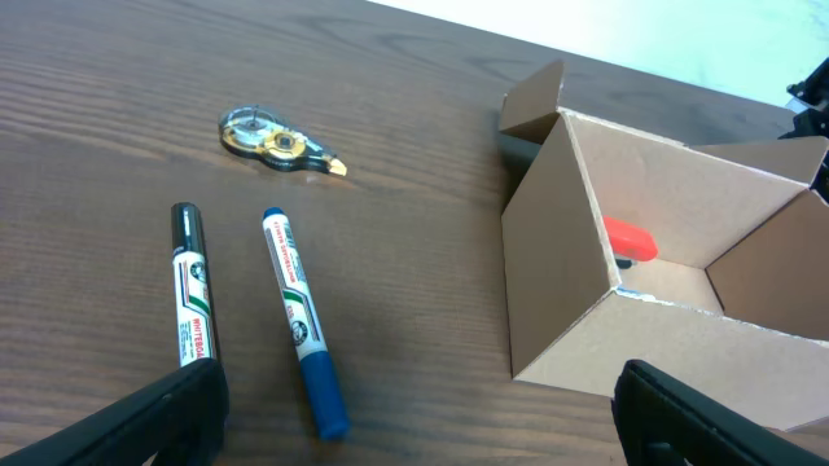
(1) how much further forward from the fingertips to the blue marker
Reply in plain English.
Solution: Close to 0.099 meters.
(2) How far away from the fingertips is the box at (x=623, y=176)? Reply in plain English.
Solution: About 0.252 meters.
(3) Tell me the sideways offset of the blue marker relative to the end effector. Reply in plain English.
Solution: About 0.056 meters to the left.
